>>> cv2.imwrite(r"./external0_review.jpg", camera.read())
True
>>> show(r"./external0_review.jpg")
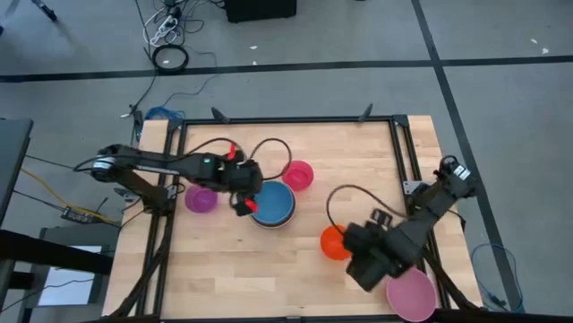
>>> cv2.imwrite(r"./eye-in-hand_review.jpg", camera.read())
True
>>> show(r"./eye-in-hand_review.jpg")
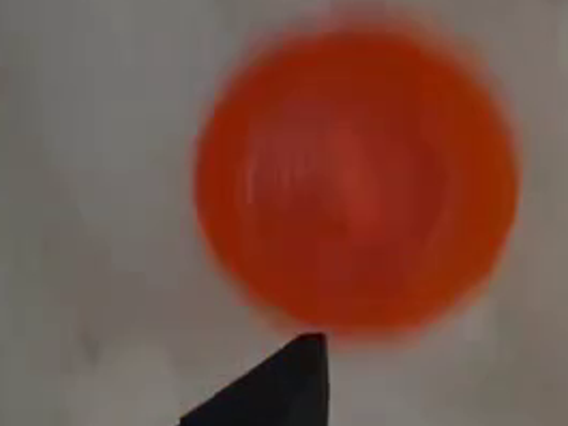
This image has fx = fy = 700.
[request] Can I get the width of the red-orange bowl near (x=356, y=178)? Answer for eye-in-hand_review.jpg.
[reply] 0.141 m
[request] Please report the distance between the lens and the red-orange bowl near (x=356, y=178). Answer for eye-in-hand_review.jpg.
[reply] 0.293 m
